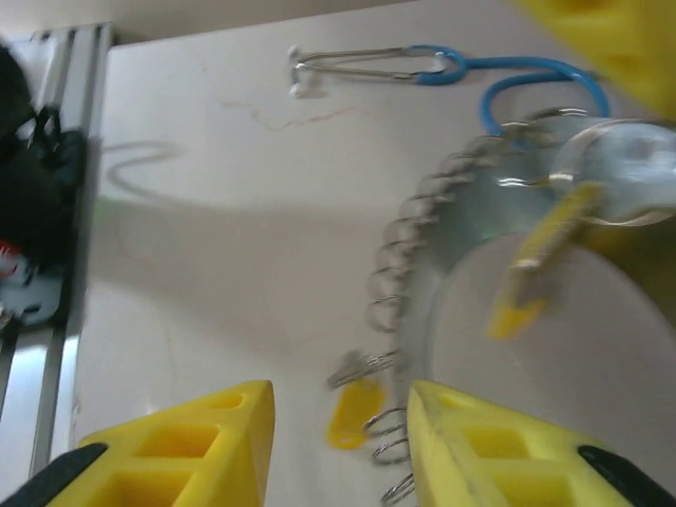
If we cropped this photo down to only its right half, would the blue-tubed stethoscope seen at (456, 63) still be in it? -> yes
Which side should I shove the blue-tubed stethoscope seen at (456, 63) from, left or right, so it slides out of the frame across the closer side edge? -> left
